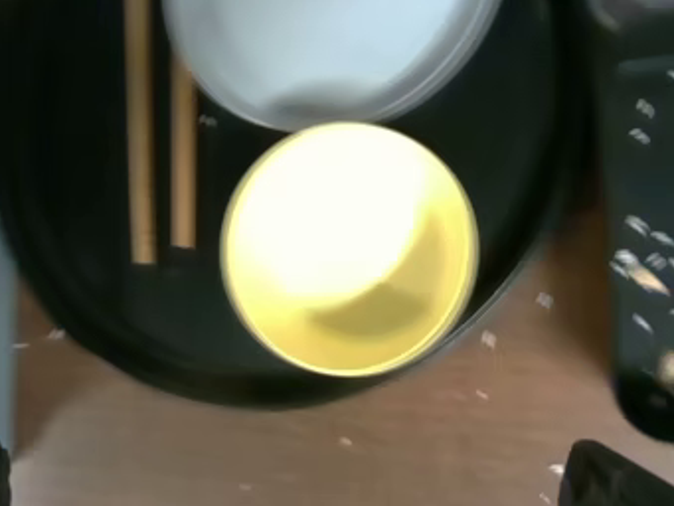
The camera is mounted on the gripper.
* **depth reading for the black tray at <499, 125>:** 0.332 meters.
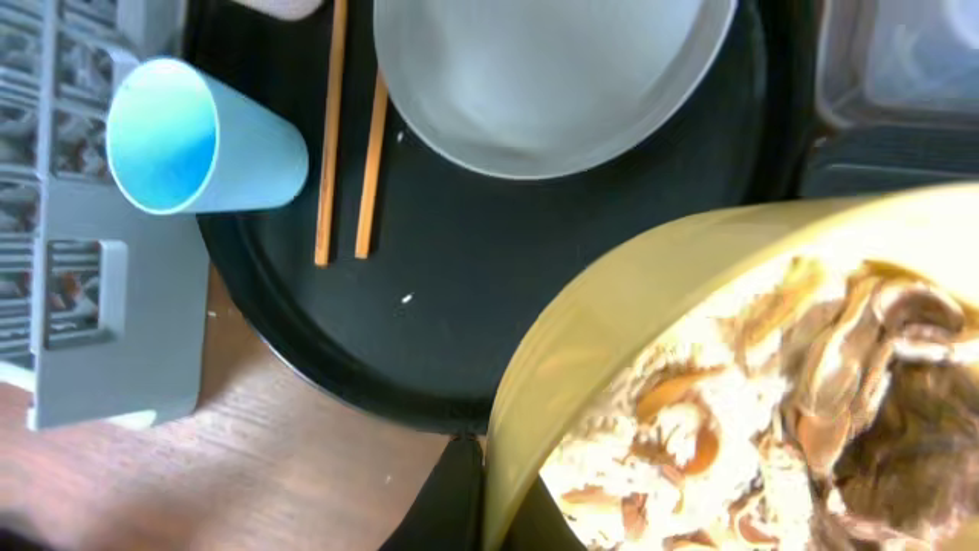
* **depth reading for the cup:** 0.281 meters.
